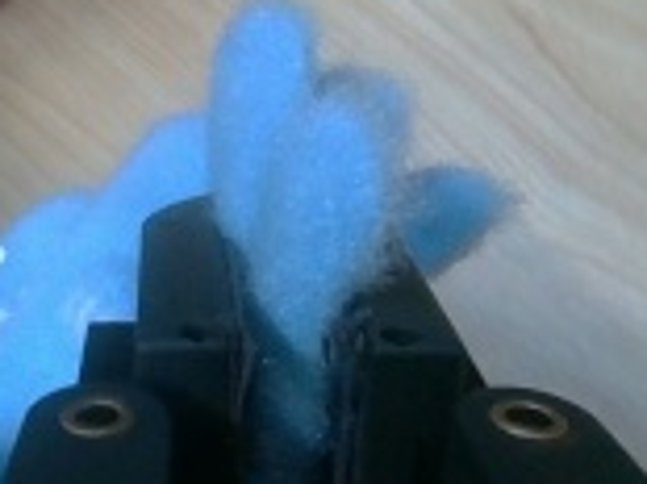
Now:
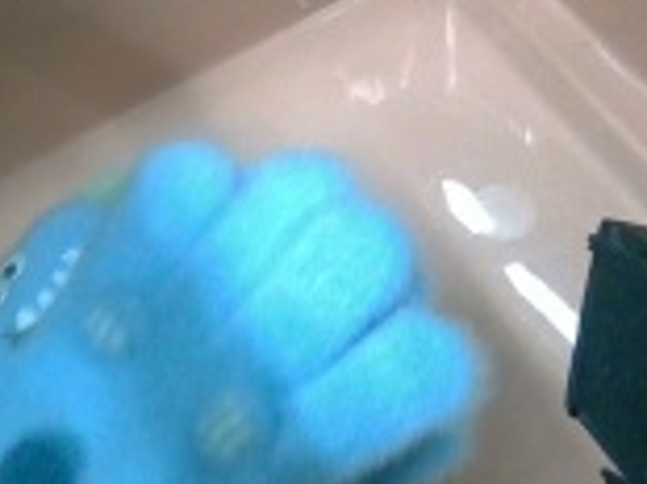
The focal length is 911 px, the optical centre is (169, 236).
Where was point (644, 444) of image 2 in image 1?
on the gripper
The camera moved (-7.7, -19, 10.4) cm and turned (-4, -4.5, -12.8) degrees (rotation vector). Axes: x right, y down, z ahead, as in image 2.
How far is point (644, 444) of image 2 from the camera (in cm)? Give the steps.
In image 1: it moves with the camera, so can't triangulate
Depth ≈ 8.6 cm
